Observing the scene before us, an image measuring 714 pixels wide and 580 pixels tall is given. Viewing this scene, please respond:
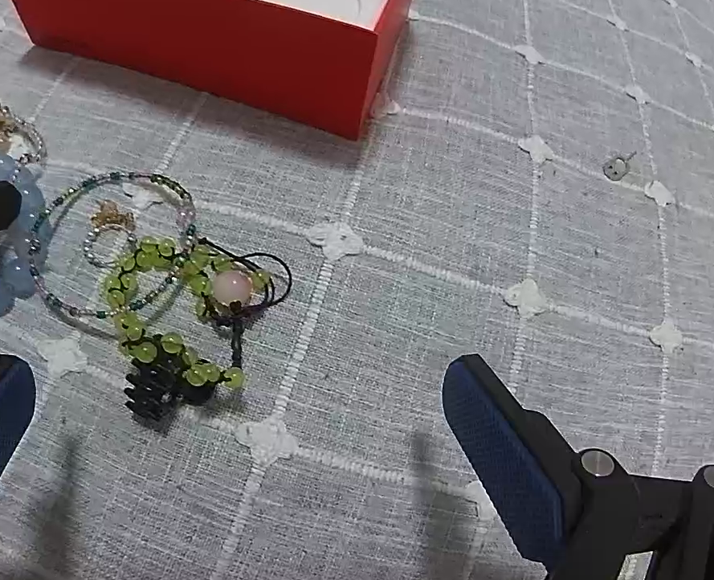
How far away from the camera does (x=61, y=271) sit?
0.511 feet

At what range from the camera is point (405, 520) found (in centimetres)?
14.5

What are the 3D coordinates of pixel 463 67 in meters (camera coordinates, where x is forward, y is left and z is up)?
(0.223, -0.057, 0.106)

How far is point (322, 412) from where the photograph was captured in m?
0.154

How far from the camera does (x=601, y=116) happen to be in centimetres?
22.8

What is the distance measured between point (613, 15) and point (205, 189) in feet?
0.980

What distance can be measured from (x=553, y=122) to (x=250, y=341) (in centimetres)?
17.4

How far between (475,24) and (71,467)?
278mm

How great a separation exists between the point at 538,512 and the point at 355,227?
125 mm

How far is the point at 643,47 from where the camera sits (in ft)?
0.865

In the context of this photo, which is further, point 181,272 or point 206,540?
point 181,272

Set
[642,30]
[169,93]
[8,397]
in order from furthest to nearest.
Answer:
[642,30] → [169,93] → [8,397]

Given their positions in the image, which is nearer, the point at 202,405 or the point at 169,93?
the point at 202,405

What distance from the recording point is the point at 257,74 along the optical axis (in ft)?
0.576

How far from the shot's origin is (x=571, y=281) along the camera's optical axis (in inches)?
7.38

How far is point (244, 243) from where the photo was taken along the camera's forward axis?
0.171 meters

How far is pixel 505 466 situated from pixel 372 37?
130mm

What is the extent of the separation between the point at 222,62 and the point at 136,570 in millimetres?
187

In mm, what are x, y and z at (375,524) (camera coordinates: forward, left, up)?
(144, -9, -73)

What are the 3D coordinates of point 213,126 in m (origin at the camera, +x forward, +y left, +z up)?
(0.188, 0.058, 0.067)

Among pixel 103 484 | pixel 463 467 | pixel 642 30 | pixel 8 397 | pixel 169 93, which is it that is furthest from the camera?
pixel 642 30

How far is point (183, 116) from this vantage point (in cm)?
18.8

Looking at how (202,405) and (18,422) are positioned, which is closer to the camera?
(18,422)
